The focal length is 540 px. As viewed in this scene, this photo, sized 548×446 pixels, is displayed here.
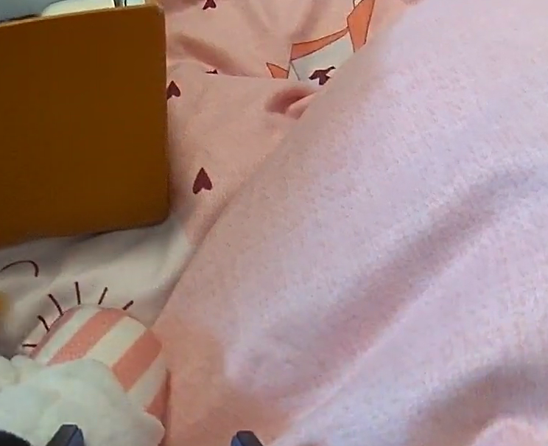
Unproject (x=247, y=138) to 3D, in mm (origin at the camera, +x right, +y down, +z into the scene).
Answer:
(-12, -41, 268)

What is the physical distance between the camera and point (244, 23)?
1.138ft

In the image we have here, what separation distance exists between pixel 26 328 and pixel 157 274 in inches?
2.43

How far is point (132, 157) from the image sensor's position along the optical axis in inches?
8.82

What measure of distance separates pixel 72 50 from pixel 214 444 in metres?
0.150

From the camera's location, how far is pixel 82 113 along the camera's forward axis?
20.1cm

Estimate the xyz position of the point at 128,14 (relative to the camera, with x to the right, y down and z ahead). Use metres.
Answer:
(-0.047, -0.075, 0.180)

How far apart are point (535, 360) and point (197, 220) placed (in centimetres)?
15.9

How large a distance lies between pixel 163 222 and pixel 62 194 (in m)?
0.050

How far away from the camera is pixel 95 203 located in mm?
235

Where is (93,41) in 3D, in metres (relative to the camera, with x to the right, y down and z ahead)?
(-0.061, -0.066, 0.182)

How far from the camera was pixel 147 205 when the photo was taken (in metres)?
0.245

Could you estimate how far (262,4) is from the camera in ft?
1.169

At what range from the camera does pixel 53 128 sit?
0.660ft

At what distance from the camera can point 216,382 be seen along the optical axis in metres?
0.191

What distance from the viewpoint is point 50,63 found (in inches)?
7.15
